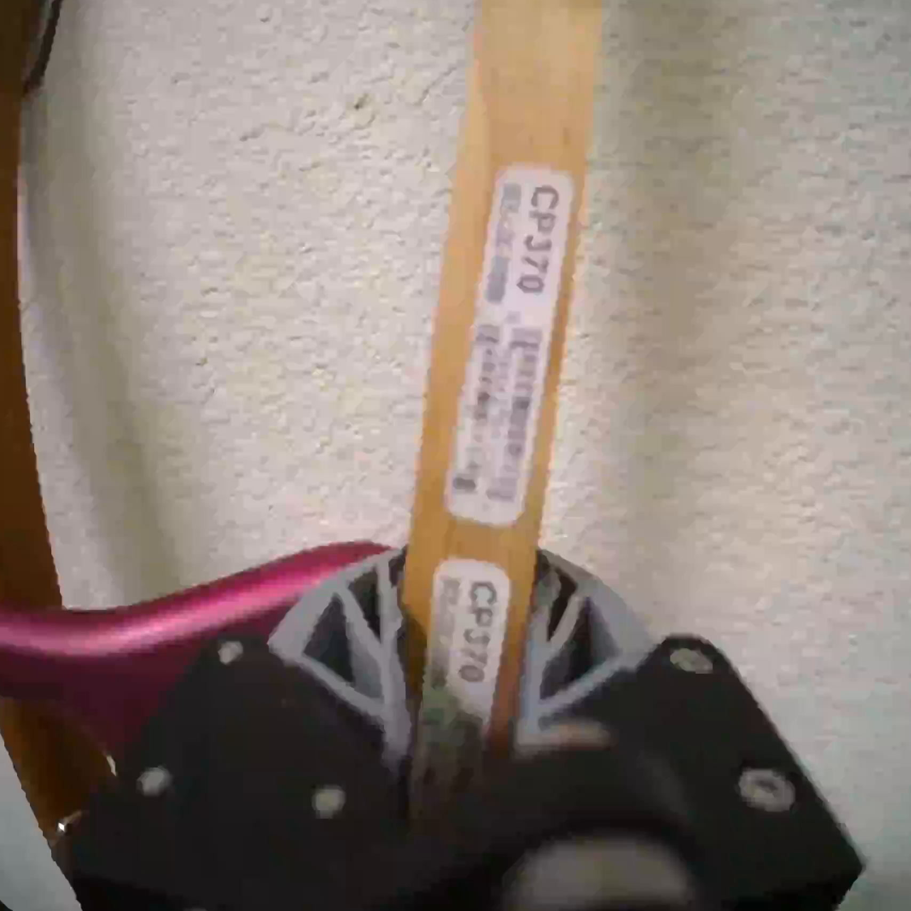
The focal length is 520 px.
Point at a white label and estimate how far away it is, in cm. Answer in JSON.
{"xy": [529, 224], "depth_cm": 7.3}
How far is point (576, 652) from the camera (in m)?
0.09
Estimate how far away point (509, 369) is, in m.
0.07
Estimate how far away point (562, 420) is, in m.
0.13
